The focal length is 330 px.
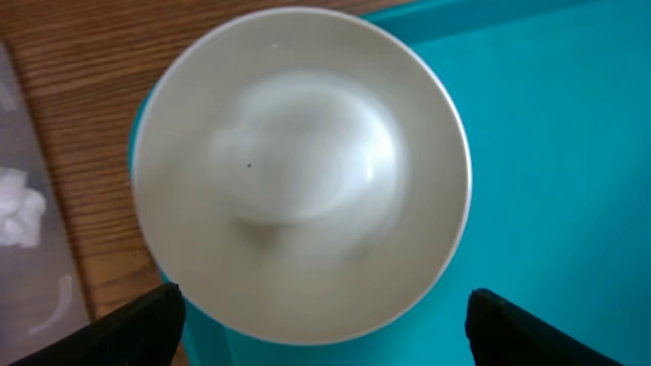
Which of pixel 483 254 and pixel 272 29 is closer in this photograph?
pixel 272 29

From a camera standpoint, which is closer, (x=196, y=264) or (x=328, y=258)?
(x=196, y=264)

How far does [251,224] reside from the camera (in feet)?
0.517

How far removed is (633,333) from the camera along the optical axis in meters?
0.169

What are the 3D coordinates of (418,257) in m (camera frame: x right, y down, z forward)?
(0.036, 0.029, 0.132)

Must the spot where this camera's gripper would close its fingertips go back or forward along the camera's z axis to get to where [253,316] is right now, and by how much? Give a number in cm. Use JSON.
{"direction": "forward", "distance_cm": 3.1}

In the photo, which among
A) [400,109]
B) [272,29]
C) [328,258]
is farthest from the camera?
[328,258]

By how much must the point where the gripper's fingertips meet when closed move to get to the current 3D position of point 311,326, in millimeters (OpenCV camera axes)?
(-5, 22, 32)

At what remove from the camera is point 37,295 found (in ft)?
0.578

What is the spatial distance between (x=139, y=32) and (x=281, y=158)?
3.60 inches

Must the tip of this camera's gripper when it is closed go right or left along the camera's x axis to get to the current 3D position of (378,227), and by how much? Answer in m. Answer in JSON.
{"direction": "right", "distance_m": 0.025}

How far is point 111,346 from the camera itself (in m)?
0.064

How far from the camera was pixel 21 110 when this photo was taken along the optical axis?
16.2 centimetres

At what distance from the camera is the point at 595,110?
15.2cm

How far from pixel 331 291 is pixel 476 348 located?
0.221 feet

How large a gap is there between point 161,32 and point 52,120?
2.85 inches

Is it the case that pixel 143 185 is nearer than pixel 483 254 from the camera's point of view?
Yes

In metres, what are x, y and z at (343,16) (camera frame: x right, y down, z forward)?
(0.005, -0.052, 0.103)

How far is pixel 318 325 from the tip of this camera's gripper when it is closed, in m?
0.039

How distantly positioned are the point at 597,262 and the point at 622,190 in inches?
1.47

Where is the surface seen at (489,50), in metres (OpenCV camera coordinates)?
(0.074, -0.061, 0.149)

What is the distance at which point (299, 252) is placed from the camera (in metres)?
0.158

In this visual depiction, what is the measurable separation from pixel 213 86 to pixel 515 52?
0.133 meters

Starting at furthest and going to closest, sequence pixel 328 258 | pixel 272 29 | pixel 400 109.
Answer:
pixel 328 258, pixel 400 109, pixel 272 29

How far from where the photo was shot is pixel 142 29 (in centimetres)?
15.7

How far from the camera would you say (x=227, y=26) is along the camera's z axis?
105mm

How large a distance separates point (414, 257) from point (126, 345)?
10.1 centimetres
